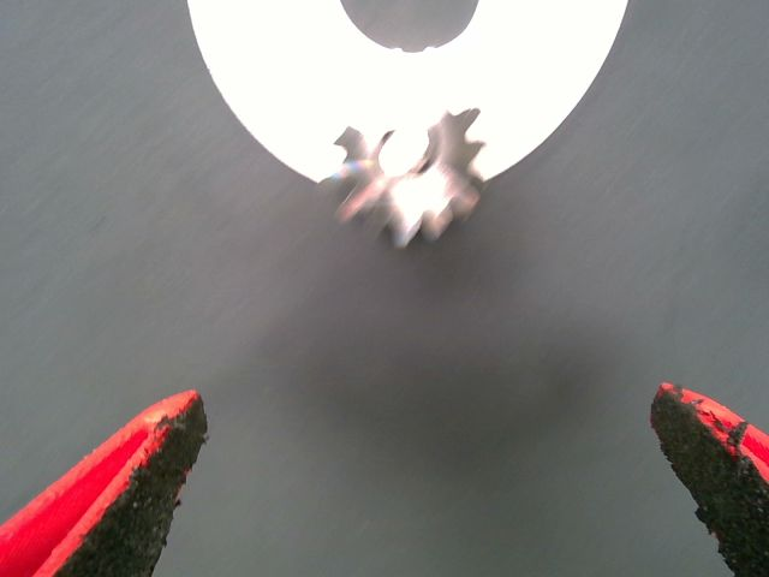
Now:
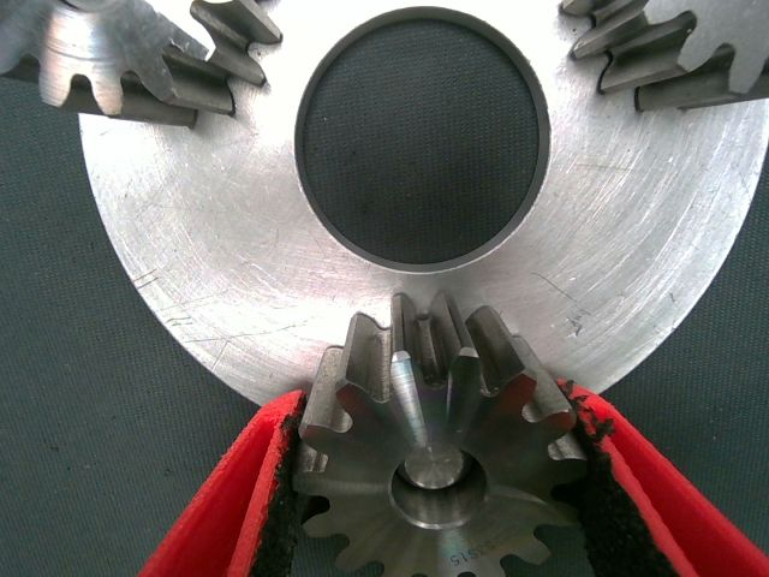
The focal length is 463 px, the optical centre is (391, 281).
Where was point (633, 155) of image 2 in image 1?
out of view
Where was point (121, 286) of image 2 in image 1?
[198, 73]
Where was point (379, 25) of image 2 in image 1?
out of view
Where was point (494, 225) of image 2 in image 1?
[451, 32]
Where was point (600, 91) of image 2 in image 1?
out of view
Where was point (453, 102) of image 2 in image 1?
out of view
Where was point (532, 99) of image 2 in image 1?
out of view
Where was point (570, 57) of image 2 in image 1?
out of view
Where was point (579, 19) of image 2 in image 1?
out of view
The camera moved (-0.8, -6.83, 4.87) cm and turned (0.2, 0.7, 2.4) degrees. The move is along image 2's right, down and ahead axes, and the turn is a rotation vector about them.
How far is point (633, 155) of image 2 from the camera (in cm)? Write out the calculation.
Same point in image 1: out of view, so can't triangulate
Depth ≈ 9.1 cm
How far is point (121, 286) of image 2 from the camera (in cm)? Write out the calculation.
Same point in image 1: (198, 73)
Lens distortion: small
Corrected for the turn = (198, 73) rotated by (-0.2, -0.7, -2.4) degrees = (183, 82)
Disparity in y = 82 - 286 = -204 px
Pixels from centre = 82 - 281 = -199 px
Depth = (focal length × move down - pixels from centre × move ahead) / disparity = (463 × (-6.83) - (-199) × 4.87) / (-204) = (-3162.29 - (-969.13)) / (-204) = -2193.16 / (-204) = 10.8 cm
